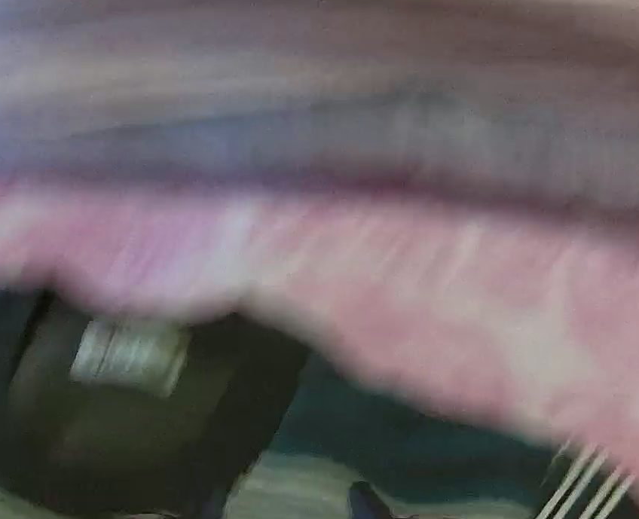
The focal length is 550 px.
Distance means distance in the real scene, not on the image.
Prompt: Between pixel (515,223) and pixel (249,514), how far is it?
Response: 9.1 inches

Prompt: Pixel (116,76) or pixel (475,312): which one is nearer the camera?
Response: Pixel (475,312)

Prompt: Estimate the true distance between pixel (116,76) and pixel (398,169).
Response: 8.0 inches

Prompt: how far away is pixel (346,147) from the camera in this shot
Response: 14.3 inches

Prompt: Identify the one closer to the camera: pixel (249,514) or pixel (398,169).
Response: Pixel (249,514)

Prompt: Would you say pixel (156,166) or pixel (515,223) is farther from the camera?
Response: Pixel (156,166)

